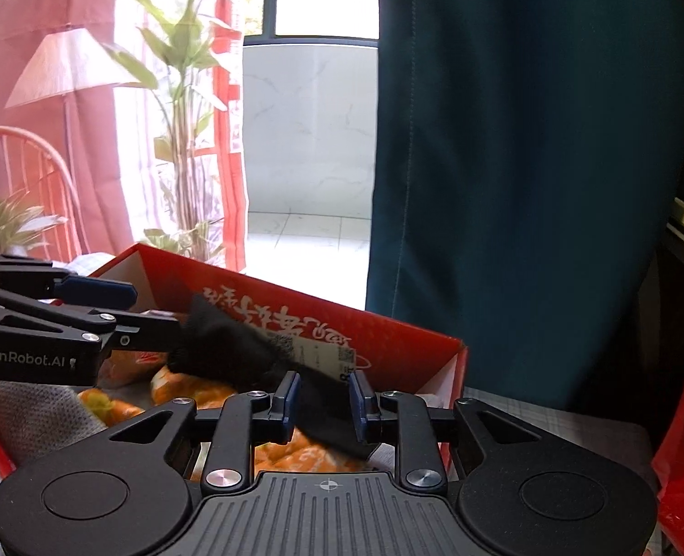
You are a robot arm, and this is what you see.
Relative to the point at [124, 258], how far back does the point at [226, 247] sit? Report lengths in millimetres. 668
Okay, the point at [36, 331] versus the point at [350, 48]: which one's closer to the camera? point at [36, 331]
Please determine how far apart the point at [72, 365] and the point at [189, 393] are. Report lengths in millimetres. 124
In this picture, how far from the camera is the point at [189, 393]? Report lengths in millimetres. 202
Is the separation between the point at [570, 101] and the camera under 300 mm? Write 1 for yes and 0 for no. 1
